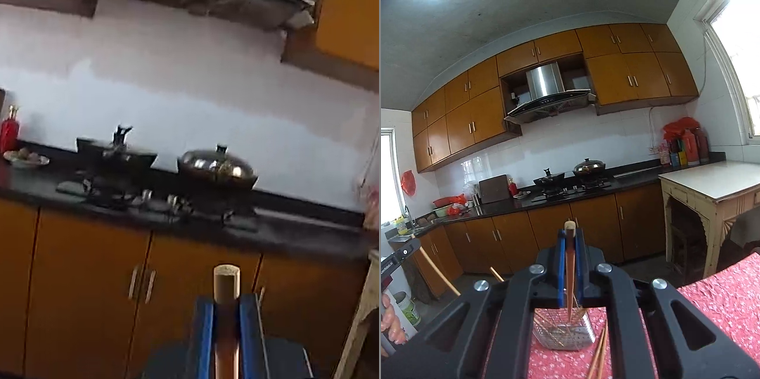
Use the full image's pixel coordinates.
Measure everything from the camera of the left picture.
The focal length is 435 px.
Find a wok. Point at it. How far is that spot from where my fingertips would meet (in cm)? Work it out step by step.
Where the fingertips would meet: pixel (227, 312), depth ≈ 13.1 cm
Wok: pixel (219, 168), depth ≈ 155.9 cm
Ahead = object depth − fingertip depth = 155.9 − 13.1 = 142.8 cm
Right of the fingertips ≈ -3.0 cm
Down from the fingertips ≈ -14.5 cm
Total distance = √(ahead² + right² + down²) = √(142.8² + (-3.0)² + (-14.5)²) = 143.6 cm
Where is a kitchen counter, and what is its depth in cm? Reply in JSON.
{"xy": [19, 179], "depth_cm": 140.3}
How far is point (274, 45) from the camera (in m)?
1.89
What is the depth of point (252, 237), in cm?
145.1
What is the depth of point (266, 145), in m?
1.95
